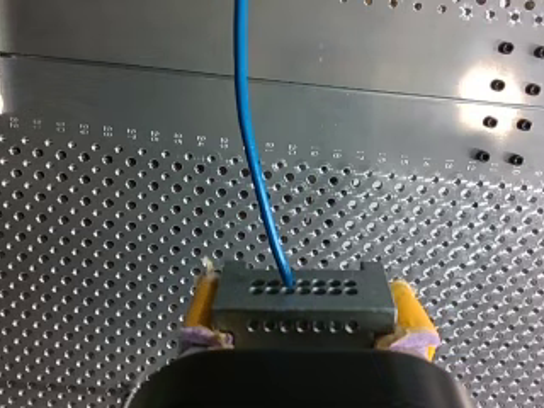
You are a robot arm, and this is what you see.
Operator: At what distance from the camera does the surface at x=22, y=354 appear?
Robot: Approximately 20.4 inches.
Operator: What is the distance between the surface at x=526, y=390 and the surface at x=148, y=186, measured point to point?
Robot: Approximately 16.8 inches.
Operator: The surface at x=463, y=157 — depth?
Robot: Approximately 17.5 inches.
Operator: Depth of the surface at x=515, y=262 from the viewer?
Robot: Approximately 18.6 inches.
